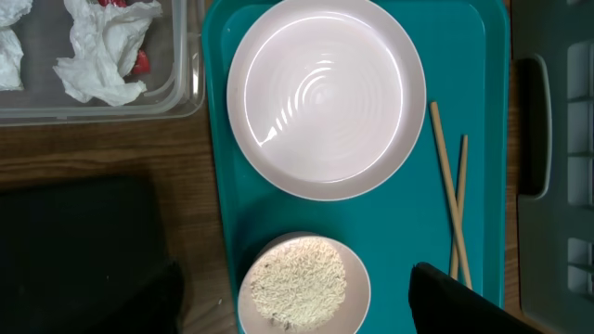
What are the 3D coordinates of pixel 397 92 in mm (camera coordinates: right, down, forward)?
(99, -75, 299)

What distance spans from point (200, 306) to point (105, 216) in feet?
0.410

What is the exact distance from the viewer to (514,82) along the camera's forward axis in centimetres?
33.4

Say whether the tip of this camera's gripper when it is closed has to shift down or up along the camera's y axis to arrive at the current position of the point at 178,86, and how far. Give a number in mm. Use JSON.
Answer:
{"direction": "up", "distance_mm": 81}

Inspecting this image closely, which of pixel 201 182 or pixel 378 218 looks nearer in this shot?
pixel 201 182

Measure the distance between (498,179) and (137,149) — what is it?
37.3cm

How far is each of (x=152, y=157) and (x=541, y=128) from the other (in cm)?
39.6

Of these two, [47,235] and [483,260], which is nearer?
[47,235]

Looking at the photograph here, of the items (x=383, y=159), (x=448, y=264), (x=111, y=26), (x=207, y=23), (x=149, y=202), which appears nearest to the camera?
(x=111, y=26)

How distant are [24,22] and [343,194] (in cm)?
29.9

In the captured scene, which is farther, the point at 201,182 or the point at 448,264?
the point at 448,264

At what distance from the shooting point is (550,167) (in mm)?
315

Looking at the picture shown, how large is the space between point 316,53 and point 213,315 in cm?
27.6

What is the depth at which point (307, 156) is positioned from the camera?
0.955 ft

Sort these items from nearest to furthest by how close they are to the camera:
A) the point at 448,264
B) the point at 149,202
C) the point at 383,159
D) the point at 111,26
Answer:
1. the point at 111,26
2. the point at 149,202
3. the point at 383,159
4. the point at 448,264

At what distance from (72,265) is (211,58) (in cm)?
22.0

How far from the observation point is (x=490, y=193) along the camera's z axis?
0.339 m

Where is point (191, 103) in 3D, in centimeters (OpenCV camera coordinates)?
(-9.5, -5.7, 26.7)

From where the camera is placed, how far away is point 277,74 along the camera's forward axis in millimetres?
275

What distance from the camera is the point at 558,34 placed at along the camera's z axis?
0.282 meters

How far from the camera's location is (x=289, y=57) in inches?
10.77

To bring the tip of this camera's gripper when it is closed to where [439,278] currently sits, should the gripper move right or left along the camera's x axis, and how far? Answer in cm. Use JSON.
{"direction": "right", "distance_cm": 3.8}

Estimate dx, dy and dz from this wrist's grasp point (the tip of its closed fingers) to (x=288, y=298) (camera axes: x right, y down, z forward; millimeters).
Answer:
(-9, 93, 196)

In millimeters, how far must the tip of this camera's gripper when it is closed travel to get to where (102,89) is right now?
188

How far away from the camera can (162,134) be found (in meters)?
0.270

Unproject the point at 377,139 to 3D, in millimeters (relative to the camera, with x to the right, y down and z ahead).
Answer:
(79, -28, 302)

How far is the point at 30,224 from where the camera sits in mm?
254
